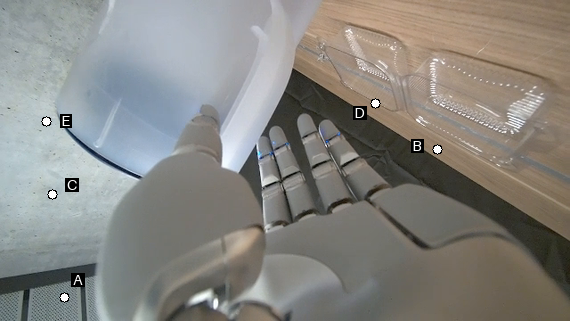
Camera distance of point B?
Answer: The camera is 50.0 cm from point B.
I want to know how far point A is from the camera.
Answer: Somewhere near 104.1 cm.
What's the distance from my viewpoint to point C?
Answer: Roughly 88.3 cm.
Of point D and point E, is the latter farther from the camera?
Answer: Yes.
